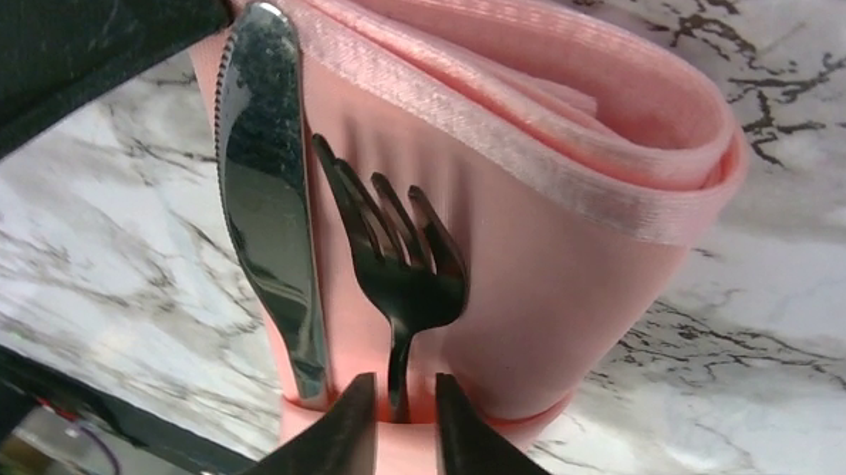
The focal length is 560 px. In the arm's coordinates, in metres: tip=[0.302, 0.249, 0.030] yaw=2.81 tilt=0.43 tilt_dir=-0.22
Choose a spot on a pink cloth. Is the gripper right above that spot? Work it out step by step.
Pink cloth: at (575, 154)
Where the gripper would land: (406, 386)
Gap right in the image ≈ 0.030 m
Gap up in the image ≈ 0.086 m
Image right, in the arm's axes = (cos(yaw), sin(yaw)) = (cos(2.81), sin(2.81)) = (-0.946, 0.326)
Image up, in the arm's axes = (-sin(yaw), cos(yaw)) = (-0.326, -0.946)
Move = gap right * image right + gap up * image up = 0.030 * (-0.946, 0.326) + 0.086 * (-0.326, -0.946) = (-0.056, -0.072) m
Target = tip + move = (0.302, 0.249) + (-0.056, -0.072) = (0.246, 0.177) m
Length of the move = sqrt((-0.056)^2 + (-0.072)^2) = 0.091 m
Lined up (within 0.02 m)? 0.091 >= 0.02, so no
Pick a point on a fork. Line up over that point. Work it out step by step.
Fork: at (407, 263)
Where the gripper would land: (406, 386)
Gap right in the image ≈ 0.004 m
Gap up in the image ≈ 0.053 m
Image right, in the arm's axes = (cos(yaw), sin(yaw)) = (cos(2.81), sin(2.81)) = (-0.946, 0.326)
Image up, in the arm's axes = (-sin(yaw), cos(yaw)) = (-0.326, -0.946)
Move = gap right * image right + gap up * image up = 0.004 * (-0.946, 0.326) + 0.053 * (-0.326, -0.946) = (-0.021, -0.049) m
Target = tip + move = (0.302, 0.249) + (-0.021, -0.049) = (0.281, 0.200) m
Length of the move = sqrt((-0.021)^2 + (-0.049)^2) = 0.053 m
Lined up before moving (within 0.02 m)? 0.053 >= 0.02, so no
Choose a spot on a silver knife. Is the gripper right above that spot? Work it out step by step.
Silver knife: at (259, 118)
Where the gripper would land: (406, 386)
Gap right in the image ≈ -0.022 m
Gap up in the image ≈ 0.077 m
Image right, in the arm's axes = (cos(yaw), sin(yaw)) = (cos(2.81), sin(2.81)) = (-0.946, 0.326)
Image up, in the arm's axes = (-sin(yaw), cos(yaw)) = (-0.326, -0.946)
Move = gap right * image right + gap up * image up = -0.022 * (-0.946, 0.326) + 0.077 * (-0.326, -0.946) = (-0.004, -0.080) m
Target = tip + move = (0.302, 0.249) + (-0.004, -0.080) = (0.298, 0.169) m
Length of the move = sqrt((-0.004)^2 + (-0.080)^2) = 0.080 m
Lined up (within 0.02 m)? 0.080 >= 0.02, so no
